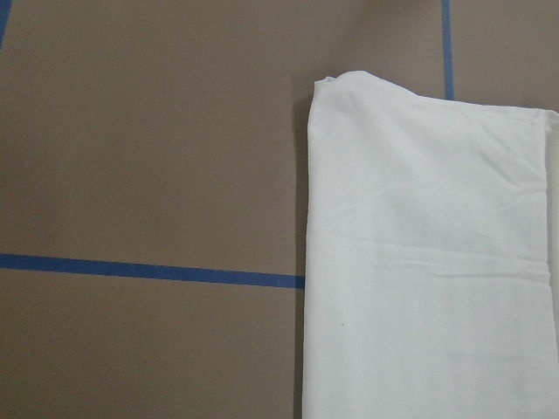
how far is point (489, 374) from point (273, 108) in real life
Estimated: 293 mm.
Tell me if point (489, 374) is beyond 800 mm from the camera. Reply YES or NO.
NO.
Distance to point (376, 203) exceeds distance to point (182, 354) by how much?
Point (376, 203) is 60 mm farther back.
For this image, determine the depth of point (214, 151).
Estimated at 328 mm.
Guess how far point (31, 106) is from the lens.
301 mm, roughly.
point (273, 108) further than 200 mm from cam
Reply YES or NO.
YES.
